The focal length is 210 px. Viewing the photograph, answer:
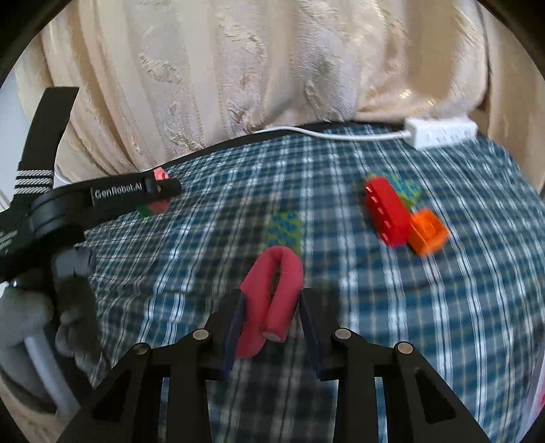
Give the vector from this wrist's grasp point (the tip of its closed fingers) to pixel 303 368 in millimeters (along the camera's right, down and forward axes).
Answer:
(19, 52, -3)

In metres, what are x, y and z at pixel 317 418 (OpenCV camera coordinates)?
(0.029, 0.118, 0.100)

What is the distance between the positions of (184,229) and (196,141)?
0.279 meters

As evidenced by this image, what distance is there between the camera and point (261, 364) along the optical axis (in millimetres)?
135

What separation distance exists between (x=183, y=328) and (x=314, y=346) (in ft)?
0.469

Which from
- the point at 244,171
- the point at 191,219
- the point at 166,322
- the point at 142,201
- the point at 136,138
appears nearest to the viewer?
the point at 142,201

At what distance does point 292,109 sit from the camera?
345 millimetres

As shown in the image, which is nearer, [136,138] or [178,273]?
[178,273]

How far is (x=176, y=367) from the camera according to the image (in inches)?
2.16

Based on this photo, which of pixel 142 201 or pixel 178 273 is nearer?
pixel 142 201

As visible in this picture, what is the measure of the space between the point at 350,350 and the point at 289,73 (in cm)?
35.3

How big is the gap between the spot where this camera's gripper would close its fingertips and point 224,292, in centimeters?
7.2

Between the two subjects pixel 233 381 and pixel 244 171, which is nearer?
pixel 233 381

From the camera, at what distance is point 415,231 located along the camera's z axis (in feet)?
0.475

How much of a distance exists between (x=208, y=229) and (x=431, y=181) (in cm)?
28.6

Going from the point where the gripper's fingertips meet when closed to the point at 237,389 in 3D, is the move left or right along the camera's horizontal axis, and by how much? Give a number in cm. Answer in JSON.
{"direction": "left", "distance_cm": 2.8}

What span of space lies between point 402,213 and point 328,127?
0.268 metres

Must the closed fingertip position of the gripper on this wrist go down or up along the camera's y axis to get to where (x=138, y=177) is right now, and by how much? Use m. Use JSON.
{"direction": "up", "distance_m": 0.074}

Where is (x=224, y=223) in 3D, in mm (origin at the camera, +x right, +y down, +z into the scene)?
(-59, -20, 246)

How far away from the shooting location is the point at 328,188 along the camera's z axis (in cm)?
23.8

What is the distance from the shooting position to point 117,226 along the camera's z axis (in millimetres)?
337

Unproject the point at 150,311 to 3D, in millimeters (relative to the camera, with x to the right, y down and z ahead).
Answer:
(-132, 76, 186)

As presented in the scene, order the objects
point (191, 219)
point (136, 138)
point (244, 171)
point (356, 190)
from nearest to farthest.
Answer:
point (356, 190), point (191, 219), point (244, 171), point (136, 138)

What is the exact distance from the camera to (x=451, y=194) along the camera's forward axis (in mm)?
180

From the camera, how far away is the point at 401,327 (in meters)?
0.123

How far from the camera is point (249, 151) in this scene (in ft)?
1.180

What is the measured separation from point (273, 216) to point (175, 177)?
11.35 inches
